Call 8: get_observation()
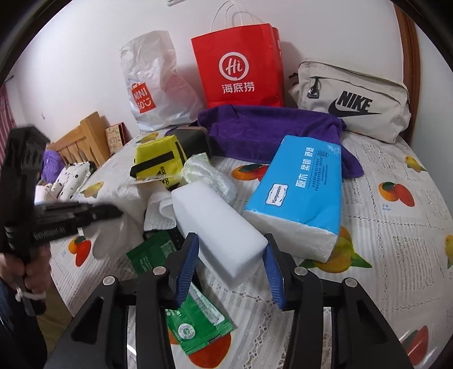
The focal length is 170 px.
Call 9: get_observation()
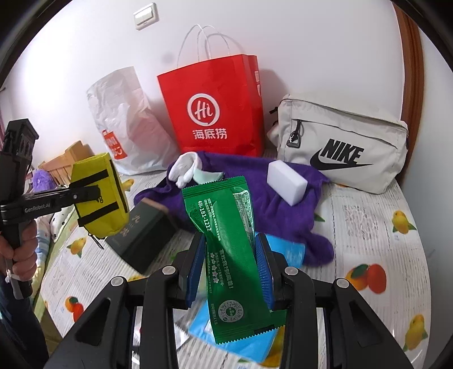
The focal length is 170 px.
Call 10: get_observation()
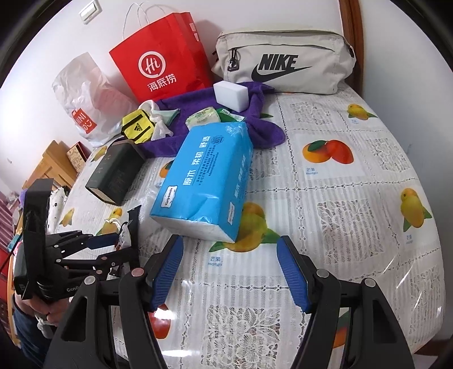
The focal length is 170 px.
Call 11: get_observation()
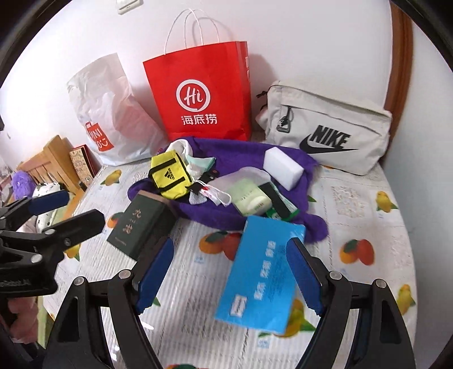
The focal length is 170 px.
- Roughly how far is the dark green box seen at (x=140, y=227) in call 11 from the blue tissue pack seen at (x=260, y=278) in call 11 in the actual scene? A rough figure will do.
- 20 centimetres.
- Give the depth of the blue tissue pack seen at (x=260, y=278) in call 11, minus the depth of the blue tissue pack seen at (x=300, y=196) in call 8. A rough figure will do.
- 4 centimetres.
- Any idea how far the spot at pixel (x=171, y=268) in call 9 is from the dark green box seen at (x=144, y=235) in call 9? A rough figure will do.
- 21 centimetres.
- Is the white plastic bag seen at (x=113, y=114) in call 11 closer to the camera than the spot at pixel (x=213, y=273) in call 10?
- Nope.
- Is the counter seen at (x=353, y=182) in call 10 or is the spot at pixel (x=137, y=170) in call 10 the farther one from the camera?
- The spot at pixel (x=137, y=170) in call 10.
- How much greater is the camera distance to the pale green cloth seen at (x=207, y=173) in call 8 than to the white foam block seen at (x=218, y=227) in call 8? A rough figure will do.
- 8 centimetres.
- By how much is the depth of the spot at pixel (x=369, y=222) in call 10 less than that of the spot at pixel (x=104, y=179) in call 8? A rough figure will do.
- 20 centimetres.
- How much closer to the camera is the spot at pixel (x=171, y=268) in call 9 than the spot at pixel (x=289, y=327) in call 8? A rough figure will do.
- 4 centimetres.
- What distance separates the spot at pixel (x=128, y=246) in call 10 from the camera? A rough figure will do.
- 19 centimetres.
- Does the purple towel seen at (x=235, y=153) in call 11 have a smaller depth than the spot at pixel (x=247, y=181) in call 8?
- Nope.
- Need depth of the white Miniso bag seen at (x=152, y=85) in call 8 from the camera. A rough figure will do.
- 39 centimetres.
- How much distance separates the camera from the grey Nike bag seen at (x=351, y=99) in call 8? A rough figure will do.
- 30 centimetres.
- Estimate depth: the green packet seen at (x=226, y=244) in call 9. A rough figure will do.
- 11 centimetres.
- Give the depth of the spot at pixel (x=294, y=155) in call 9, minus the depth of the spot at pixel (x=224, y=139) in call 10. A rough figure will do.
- 15 centimetres.
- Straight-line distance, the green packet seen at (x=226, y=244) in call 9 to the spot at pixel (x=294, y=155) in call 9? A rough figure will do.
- 31 centimetres.
